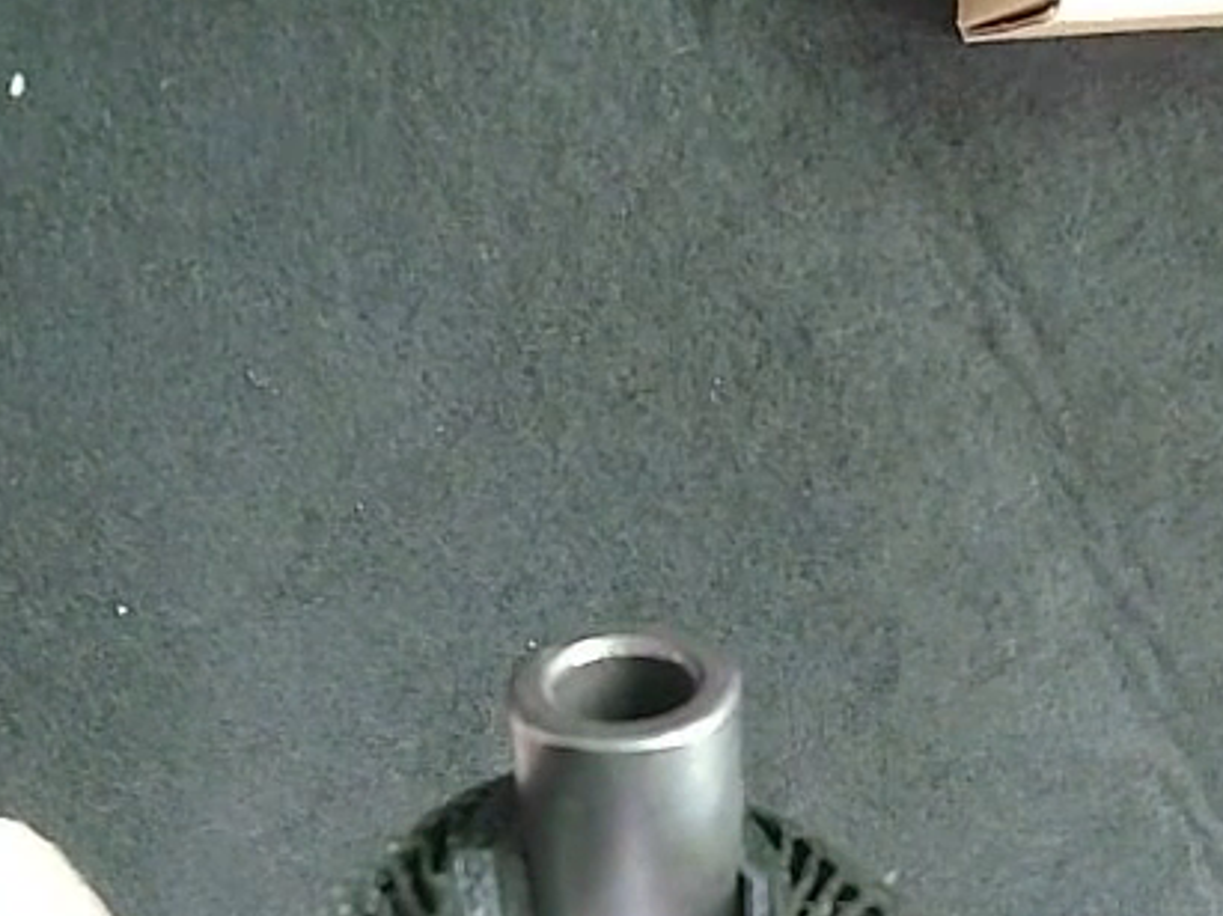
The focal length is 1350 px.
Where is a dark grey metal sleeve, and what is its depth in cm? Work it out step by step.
Pixel: (629, 742)
Opposite edges: (526, 858), (740, 851)
Size in pixels = √((740 - 526)² + (858 - 851)²) = 214 px
True size ≈ 1.9 cm
Depth = focal length · true size / size in pixels = 1350 · 1.9 / 214 = 12.0 cm
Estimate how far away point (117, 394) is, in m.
0.247
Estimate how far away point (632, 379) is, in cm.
27.1
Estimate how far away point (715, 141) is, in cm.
26.4
